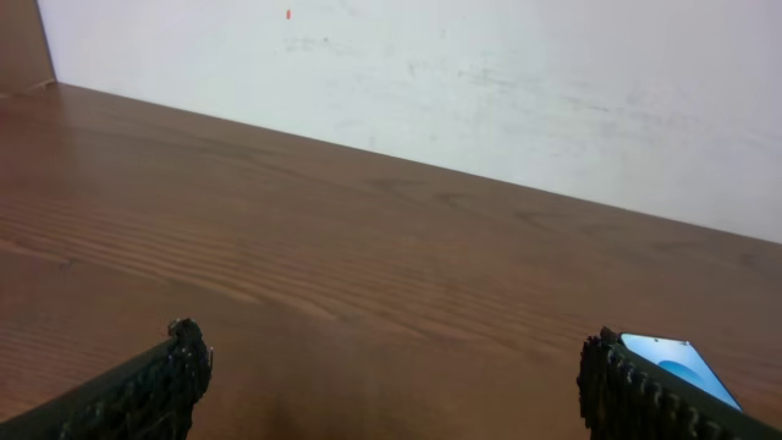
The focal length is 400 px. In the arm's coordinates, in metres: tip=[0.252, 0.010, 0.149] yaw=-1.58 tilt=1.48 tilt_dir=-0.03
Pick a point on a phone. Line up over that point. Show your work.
Phone: pixel (675, 356)
Going straight down, the gripper lands: below the picture
Error right in the picture ≈ 0.289 m
Error up in the picture ≈ 0.174 m
Picture right, in the arm's axes = (cos(yaw), sin(yaw)) = (cos(-1.58), sin(-1.58)) = (-0.009, -1.000)
Picture up, in the arm's axes = (-sin(yaw), cos(yaw)) = (1.000, -0.009)
Move = error right × picture right + error up × picture up = 0.289 × (-0.009, -1.000) + 0.174 × (1.000, -0.009) = (0.171, -0.291) m
New position = tip + move = (0.252, 0.010) + (0.171, -0.291) = (0.423, -0.281) m
Length of the move = √(0.171² + (-0.291)²) = 0.338 m
Lined up already (within 0.02 m)? 0.338 ≥ 0.02, so no
